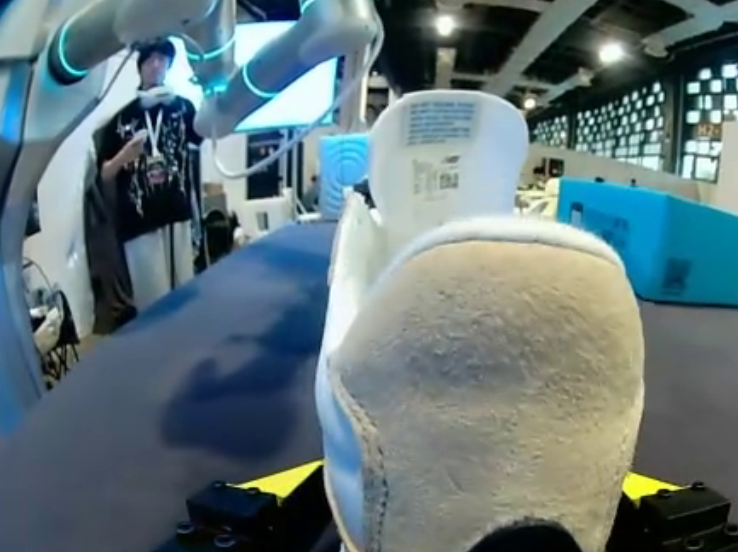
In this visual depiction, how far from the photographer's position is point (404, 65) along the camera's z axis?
607.7cm

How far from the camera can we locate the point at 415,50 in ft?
19.351

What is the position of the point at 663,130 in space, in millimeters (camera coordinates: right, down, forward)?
(4941, -2991, 4467)

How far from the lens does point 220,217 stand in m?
3.546

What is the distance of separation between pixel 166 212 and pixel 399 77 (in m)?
6.167

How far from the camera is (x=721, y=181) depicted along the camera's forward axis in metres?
3.354

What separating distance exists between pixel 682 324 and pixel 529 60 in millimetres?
7182

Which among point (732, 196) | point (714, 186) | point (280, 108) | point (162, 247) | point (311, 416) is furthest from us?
point (714, 186)

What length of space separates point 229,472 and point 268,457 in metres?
0.023

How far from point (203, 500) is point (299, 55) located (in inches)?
22.00

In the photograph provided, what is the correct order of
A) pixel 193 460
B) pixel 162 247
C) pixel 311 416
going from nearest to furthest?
pixel 193 460, pixel 311 416, pixel 162 247

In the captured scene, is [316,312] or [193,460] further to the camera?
[316,312]

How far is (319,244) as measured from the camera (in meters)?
0.681

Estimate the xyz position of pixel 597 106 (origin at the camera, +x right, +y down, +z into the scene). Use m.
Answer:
(4.469, -3.910, 5.923)

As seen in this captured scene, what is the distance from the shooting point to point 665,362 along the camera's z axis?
212 millimetres

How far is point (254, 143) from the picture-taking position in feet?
15.390

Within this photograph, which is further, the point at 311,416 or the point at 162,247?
the point at 162,247

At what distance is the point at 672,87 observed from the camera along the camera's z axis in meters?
4.073

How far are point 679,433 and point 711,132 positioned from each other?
6.698 m

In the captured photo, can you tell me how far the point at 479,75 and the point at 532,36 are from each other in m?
1.729

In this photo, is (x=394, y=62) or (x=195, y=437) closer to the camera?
(x=195, y=437)

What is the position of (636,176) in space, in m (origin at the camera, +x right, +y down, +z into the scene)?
(4.670, -2.098, 5.068)

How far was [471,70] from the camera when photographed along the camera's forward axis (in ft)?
20.922
